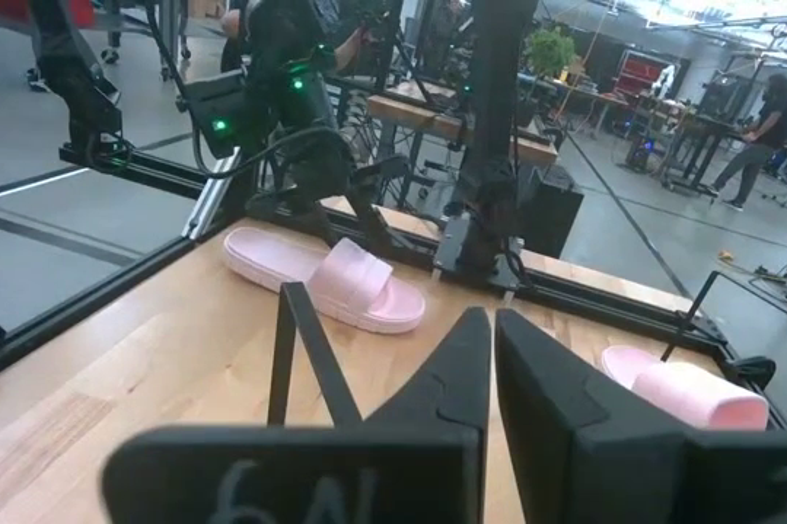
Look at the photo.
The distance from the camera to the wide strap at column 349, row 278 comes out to 20 in.
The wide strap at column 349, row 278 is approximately 3 in in width.
